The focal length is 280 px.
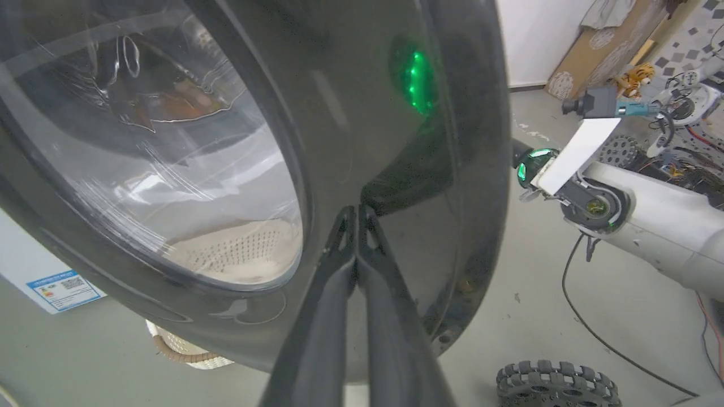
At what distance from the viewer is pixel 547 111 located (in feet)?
6.830

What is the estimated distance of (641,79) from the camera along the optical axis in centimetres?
212.0

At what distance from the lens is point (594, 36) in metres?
2.097

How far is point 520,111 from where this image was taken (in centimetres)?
195.2

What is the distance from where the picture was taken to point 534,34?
1.876 metres

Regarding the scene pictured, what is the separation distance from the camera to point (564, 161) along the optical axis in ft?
0.864

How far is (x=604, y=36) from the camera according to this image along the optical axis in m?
2.050

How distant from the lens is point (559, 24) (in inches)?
75.91
